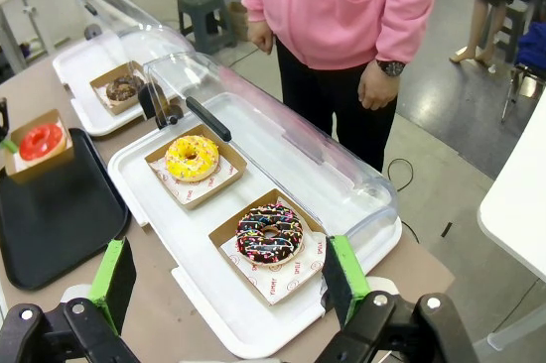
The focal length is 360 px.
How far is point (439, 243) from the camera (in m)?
1.294
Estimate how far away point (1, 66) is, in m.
2.073
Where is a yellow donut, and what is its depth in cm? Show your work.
Pixel: (193, 155)
Edges: (166, 158), (217, 158)
Apparent size = 217 - 166 = 51 px
Physical size: about 8.9 cm
Depth = focal length * physical size / apparent size = 360 * 8.9 / 51 = 62.8 cm
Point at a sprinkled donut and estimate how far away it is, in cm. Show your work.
Pixel: (263, 249)
Edges: (236, 234), (302, 234)
Apparent size = 302 - 236 = 66 px
Physical size: about 9.3 cm
Depth = focal length * physical size / apparent size = 360 * 9.3 / 66 = 50.7 cm
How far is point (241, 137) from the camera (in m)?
0.672
